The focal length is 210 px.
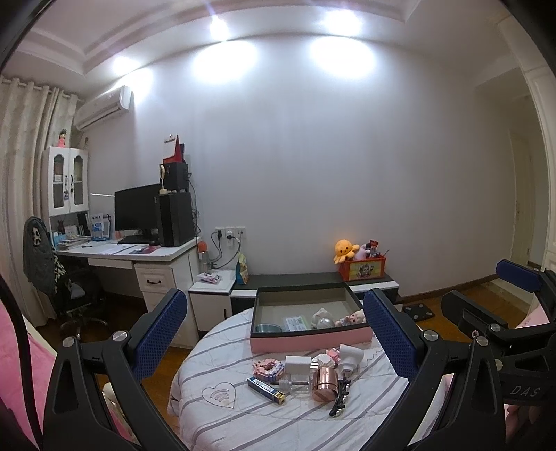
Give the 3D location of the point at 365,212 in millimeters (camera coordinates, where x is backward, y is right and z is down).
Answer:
(-1562, 722, -124)

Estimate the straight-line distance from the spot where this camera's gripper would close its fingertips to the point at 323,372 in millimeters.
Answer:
291

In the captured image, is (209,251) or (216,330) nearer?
(216,330)

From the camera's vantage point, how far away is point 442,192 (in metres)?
1.487

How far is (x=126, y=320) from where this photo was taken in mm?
1487

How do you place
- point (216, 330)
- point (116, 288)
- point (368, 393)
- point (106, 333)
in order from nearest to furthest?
point (368, 393)
point (216, 330)
point (106, 333)
point (116, 288)

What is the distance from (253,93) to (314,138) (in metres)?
0.616

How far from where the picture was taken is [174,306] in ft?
0.315

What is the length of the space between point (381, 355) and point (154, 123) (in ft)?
6.996

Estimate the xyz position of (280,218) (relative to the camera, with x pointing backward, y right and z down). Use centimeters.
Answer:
(-160.2, 5.6, -7.2)

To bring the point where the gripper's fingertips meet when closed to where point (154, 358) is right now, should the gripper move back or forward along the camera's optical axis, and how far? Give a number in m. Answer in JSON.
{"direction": "back", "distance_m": 0.060}

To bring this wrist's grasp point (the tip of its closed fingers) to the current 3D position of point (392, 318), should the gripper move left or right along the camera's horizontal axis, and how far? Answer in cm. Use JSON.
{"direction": "right", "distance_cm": 5.4}

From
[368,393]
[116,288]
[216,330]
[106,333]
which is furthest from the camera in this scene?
[116,288]

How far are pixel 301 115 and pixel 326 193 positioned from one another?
64.3 cm

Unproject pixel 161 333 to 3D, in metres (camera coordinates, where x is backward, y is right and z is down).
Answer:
(-0.080, -0.051, 0.048)

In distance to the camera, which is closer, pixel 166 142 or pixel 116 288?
pixel 166 142

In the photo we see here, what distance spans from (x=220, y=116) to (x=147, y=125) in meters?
0.726

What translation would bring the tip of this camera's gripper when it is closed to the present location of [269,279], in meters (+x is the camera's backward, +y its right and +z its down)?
(-1.457, -0.022, 0.348)

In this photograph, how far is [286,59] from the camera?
1.403m

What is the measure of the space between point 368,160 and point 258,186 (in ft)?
2.910

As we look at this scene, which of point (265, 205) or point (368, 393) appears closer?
point (368, 393)

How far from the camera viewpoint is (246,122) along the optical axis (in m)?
1.506

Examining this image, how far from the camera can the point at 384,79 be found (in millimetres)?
1375

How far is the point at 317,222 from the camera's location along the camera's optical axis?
62.69 inches

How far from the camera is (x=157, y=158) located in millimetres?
1582

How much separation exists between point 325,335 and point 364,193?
1376 mm

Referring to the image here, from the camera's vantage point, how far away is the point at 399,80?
1.360 metres
